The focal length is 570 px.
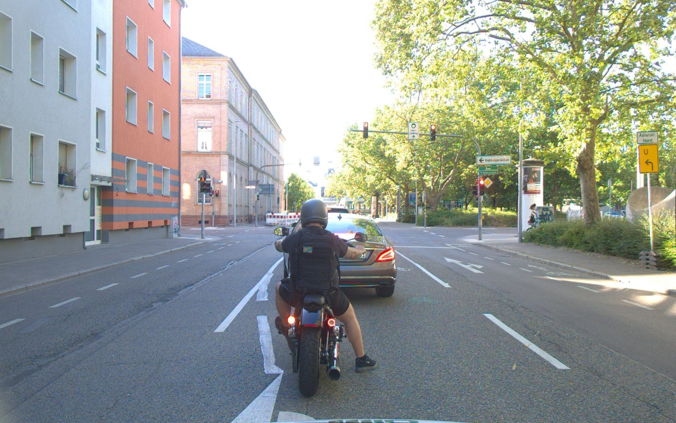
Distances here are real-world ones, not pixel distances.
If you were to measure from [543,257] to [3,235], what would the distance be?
16.1m

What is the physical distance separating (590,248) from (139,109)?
1896cm

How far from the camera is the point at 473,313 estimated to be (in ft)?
28.4

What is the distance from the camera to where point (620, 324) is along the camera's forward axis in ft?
26.4

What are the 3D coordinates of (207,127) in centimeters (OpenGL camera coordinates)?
(-1155, 654, -4834)

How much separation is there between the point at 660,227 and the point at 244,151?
4591 cm

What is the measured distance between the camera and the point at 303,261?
16.1ft

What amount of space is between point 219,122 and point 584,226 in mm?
34236

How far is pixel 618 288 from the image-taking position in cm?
1197

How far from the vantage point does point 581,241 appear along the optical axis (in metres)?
20.4

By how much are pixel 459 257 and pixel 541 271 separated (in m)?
4.40

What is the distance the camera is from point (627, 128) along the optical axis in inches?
836

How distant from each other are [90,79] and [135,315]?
541 inches

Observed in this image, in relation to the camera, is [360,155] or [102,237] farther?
[360,155]

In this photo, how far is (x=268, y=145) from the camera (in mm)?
75962

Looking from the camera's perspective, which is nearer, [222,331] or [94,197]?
[222,331]

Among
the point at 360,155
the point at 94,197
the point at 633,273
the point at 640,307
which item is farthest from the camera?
the point at 360,155

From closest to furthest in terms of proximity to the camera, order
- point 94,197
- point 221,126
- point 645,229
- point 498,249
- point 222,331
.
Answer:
point 222,331 < point 645,229 < point 94,197 < point 498,249 < point 221,126

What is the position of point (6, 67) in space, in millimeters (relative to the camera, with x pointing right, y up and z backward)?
(-8833, 3504, -14913)

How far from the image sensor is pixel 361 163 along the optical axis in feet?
254

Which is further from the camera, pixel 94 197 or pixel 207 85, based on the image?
pixel 207 85

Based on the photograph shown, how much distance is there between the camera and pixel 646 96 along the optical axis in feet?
77.7

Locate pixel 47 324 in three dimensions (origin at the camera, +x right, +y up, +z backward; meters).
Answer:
(-4.16, -1.55, -7.98)
